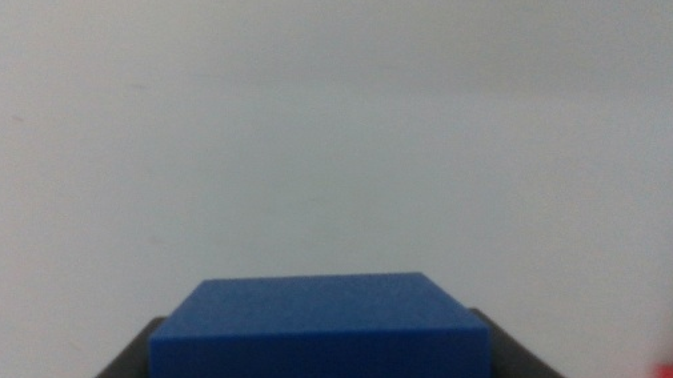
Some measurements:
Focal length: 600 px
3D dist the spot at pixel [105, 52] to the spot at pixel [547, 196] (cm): 21
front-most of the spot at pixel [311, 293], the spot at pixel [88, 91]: spot at pixel [311, 293]
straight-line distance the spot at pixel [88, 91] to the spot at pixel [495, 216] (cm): 20
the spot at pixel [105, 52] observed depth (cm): 27
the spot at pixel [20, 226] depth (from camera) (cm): 26
